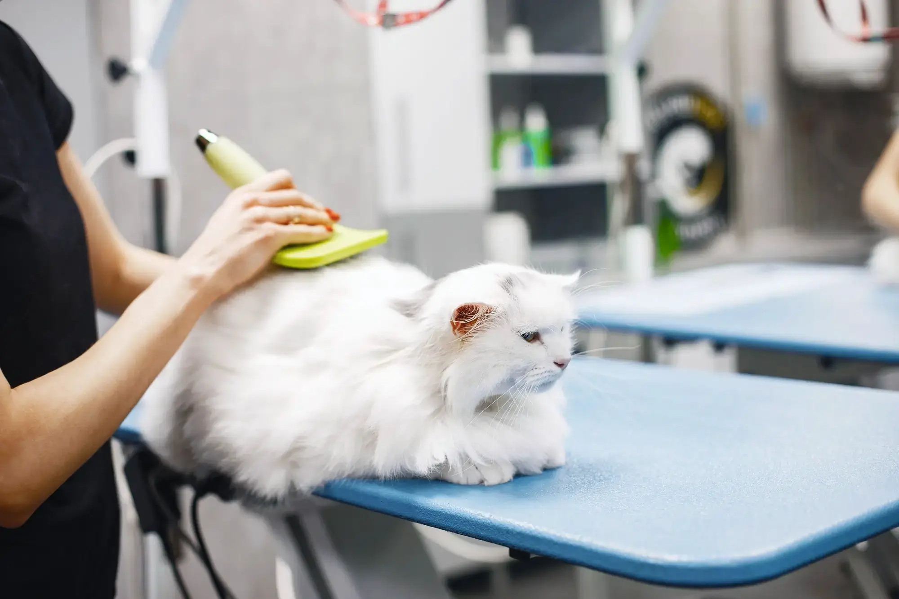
Planning a pinch grasp on the white fluffy cat at pixel x=372, y=379: how wide is it? Give it in cm. A rough figure will do. Spell it out. nineteen centimetres
